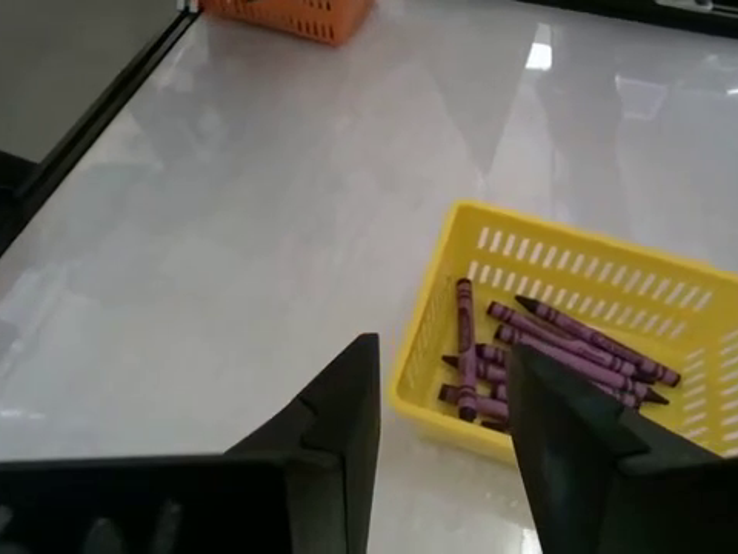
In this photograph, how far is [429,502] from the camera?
221 millimetres

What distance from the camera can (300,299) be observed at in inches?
11.07

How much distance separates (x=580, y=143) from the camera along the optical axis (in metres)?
0.361

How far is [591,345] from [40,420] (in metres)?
0.270

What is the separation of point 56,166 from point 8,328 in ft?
0.386

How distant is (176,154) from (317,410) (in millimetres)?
316

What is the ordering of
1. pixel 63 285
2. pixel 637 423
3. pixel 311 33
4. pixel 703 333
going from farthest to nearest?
pixel 311 33, pixel 63 285, pixel 703 333, pixel 637 423

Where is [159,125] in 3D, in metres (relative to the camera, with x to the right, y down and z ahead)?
(-0.147, -0.106, 0.360)

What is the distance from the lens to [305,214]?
1.036ft

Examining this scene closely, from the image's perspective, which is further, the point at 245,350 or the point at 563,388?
the point at 245,350

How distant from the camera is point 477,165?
34.5 cm

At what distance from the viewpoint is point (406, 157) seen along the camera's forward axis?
13.65 inches

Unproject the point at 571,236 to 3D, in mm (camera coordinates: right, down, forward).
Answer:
(97, -20, 234)

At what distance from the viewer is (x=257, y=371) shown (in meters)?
0.256

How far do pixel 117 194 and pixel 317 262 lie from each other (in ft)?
0.451

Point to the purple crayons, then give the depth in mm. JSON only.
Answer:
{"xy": [568, 345], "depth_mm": 249}

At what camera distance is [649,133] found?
0.369 meters
